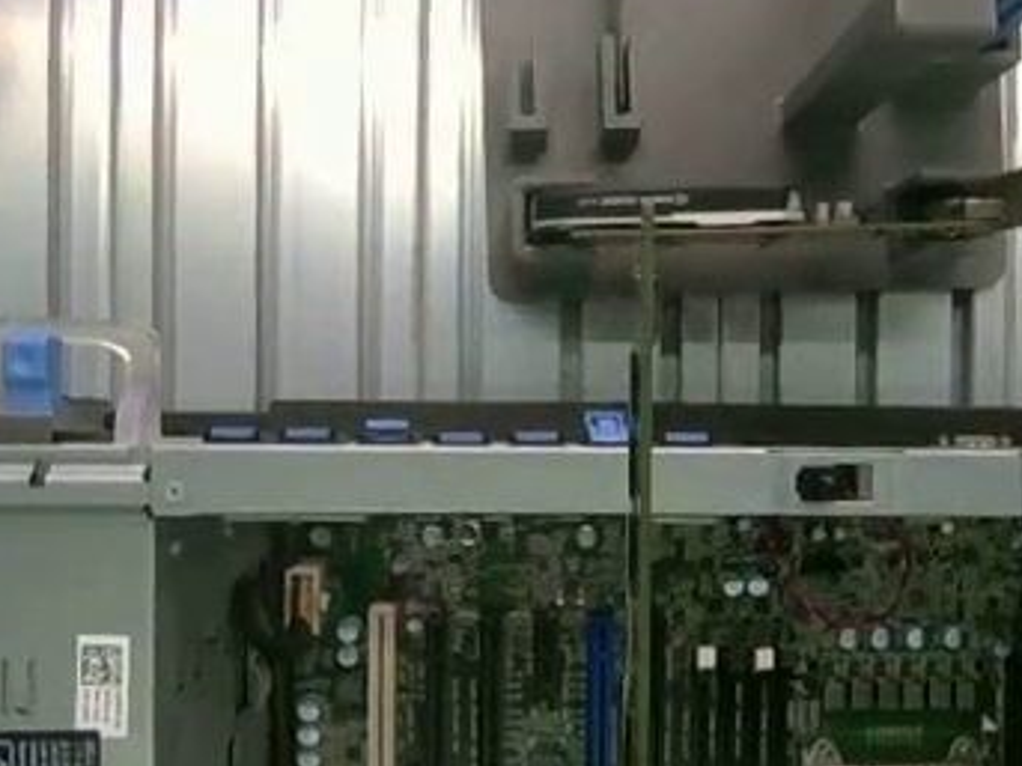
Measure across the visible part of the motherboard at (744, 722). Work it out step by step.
Physical size ≈ 28.6 cm
Opposite edges: (274, 719), (1013, 725)
Size in pixels = sqrt((1013 - 274)^2 + (725 - 719)^2) = 739 px
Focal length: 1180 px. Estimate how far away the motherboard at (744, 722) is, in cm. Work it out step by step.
Depth = focal length * physical size / size in pixels = 1180 * 28.6 / 739 = 45.7 cm
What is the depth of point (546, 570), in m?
0.450
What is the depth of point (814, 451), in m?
0.305
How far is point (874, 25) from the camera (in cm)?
34.7
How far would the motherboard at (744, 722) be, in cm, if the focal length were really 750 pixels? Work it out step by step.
Depth = focal length * physical size / size in pixels = 750 * 28.6 / 739 = 29.0 cm
